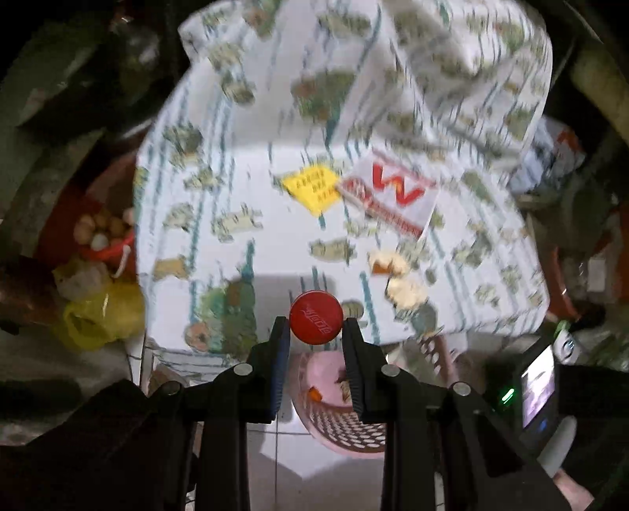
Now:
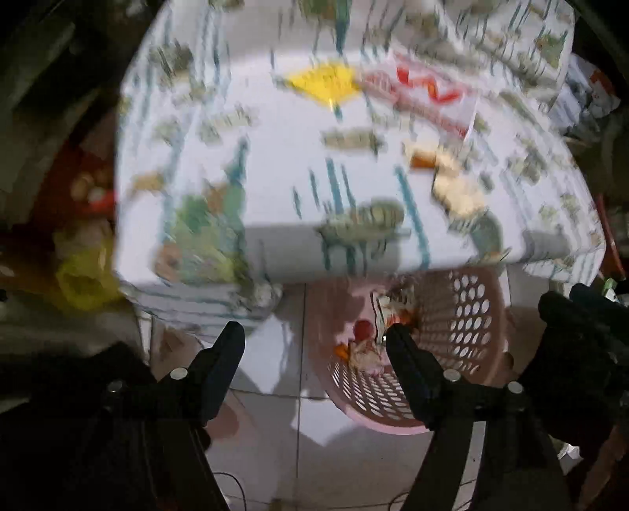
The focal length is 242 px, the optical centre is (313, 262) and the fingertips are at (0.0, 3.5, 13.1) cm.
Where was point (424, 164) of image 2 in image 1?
[382, 270]
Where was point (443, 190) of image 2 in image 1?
[393, 290]
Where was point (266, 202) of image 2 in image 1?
[270, 300]
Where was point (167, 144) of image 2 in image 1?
[185, 232]
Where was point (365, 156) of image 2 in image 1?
[340, 264]
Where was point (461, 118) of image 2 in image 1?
[419, 218]
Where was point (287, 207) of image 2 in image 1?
[285, 305]
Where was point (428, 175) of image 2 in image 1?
[384, 279]
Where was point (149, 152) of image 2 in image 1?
[167, 233]
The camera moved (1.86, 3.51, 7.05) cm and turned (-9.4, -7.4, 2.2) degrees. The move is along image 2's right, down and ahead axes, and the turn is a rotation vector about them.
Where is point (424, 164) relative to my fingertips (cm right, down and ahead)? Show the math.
Same point in image 1: (382, 270)
Lens distortion: too large to triangulate
Depth by eye ≈ 14.7 cm
Right of the camera ≈ 7.8 cm
Down from the camera ≈ -6.9 cm
From the fingertips = (right, down, depth) − fingertips = (7.8, -6.9, 14.7) − (0.0, 3.5, 13.1) = (7.8, -10.4, 1.6) cm
Between the fingers? no
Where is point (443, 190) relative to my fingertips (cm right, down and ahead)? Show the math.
Same point in image 1: (393, 290)
Lens distortion: too large to triangulate
Depth by eye ≈ 14.1 cm
Right of the camera ≈ 8.8 cm
Down from the camera ≈ -4.8 cm
From the fingertips = (right, down, depth) − fingertips = (8.8, -4.8, 14.1) − (0.0, 3.5, 13.1) = (8.8, -8.3, 1.0) cm
Between the fingers? no
